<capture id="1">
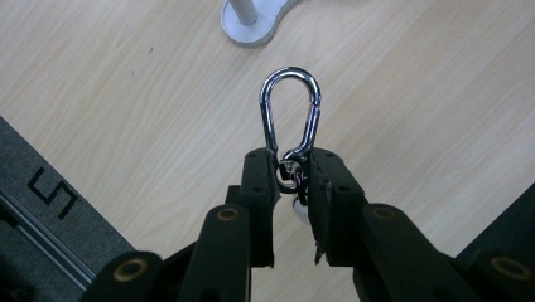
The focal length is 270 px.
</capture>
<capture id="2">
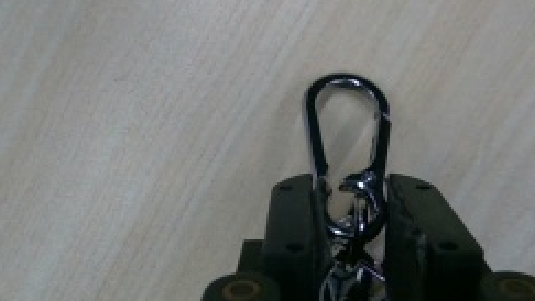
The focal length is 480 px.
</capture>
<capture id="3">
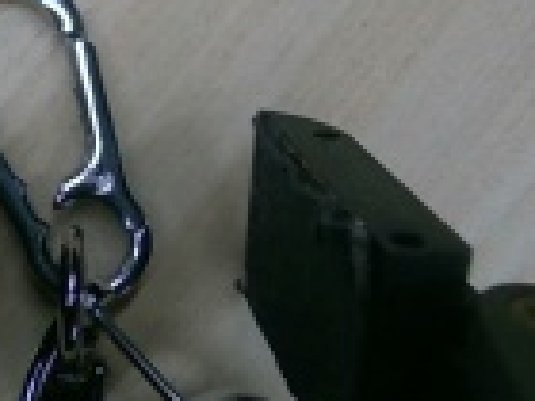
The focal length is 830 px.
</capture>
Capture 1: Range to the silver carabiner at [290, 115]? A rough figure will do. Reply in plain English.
The depth is 12 in.
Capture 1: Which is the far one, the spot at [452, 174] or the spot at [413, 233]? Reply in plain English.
That's the spot at [452, 174].
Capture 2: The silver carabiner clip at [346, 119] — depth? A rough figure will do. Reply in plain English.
Around 5 in.
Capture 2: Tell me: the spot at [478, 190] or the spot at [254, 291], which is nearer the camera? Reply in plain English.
That's the spot at [254, 291].
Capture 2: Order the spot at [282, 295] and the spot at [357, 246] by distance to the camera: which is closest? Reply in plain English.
Pretty sure it's the spot at [282, 295].
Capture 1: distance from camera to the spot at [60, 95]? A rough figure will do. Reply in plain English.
Estimated at 13 in.
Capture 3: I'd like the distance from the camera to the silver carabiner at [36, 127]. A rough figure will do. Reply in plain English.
4 in from the camera.
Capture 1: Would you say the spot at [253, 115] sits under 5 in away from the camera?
no
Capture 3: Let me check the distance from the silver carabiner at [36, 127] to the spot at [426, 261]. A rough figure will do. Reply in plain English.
Estimated: 2 in.
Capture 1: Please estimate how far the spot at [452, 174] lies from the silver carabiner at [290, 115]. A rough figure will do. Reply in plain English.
Somewhere around 7 in.
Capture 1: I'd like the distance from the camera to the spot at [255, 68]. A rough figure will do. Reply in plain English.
Roughly 12 in from the viewpoint.
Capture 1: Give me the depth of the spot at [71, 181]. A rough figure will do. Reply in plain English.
Maybe 13 in.
